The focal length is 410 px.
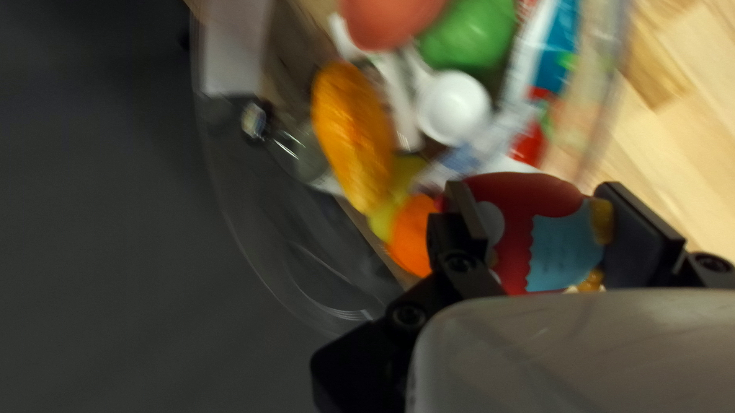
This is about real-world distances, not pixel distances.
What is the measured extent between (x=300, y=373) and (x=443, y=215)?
0.398 metres

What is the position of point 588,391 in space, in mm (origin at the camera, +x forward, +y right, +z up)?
(61, 33, -27)

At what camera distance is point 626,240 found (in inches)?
5.13

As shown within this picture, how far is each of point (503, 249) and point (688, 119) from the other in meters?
0.333

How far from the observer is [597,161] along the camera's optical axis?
1.320 feet

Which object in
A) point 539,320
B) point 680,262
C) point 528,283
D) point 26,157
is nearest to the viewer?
point 539,320

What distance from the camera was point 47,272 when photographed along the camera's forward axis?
358mm

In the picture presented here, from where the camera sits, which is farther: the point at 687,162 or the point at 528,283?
the point at 687,162

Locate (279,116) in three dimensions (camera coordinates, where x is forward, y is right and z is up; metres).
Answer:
(0.345, -0.074, 0.081)

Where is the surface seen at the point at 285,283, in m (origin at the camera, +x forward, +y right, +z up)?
(0.386, -0.078, -0.069)

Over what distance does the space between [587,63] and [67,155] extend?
1.532ft

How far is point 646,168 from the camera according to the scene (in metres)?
0.385

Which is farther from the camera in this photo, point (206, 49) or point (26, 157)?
point (26, 157)

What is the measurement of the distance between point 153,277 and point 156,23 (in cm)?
36.0

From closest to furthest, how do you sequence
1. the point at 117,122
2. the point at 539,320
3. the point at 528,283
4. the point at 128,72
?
the point at 539,320 < the point at 528,283 < the point at 117,122 < the point at 128,72

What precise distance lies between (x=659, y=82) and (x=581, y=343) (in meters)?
0.385

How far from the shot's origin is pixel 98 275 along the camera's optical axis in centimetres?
38.2

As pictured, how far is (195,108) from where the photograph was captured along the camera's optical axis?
0.534 metres

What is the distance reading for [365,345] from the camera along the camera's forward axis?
3.76 inches

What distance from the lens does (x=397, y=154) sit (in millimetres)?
365

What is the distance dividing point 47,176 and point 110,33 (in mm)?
217

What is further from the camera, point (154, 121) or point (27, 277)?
point (154, 121)

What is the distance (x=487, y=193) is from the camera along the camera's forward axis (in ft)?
0.484
